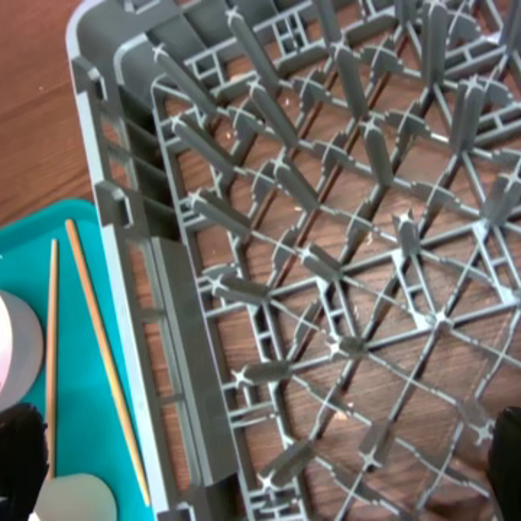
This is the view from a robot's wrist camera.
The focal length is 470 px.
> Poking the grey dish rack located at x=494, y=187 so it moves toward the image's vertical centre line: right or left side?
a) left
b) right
b
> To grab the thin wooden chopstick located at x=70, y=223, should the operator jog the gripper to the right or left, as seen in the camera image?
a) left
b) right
a
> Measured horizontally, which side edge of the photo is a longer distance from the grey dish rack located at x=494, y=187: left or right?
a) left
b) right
a
